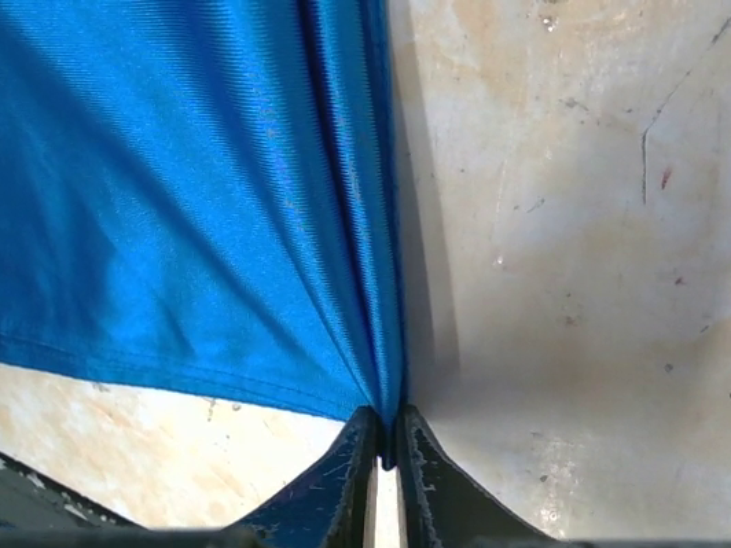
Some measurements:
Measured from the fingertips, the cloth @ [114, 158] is 100 mm away.
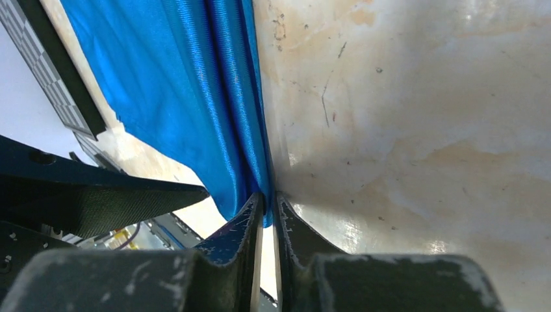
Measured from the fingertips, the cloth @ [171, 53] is 95 mm away.
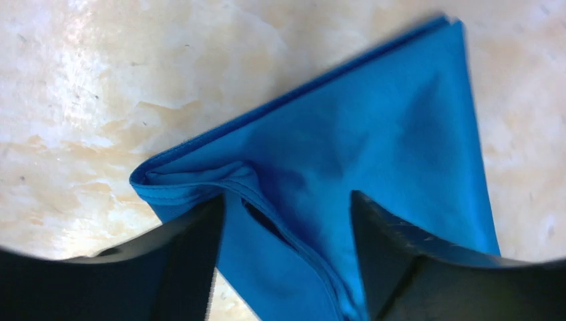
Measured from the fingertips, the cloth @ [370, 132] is 54 mm away.
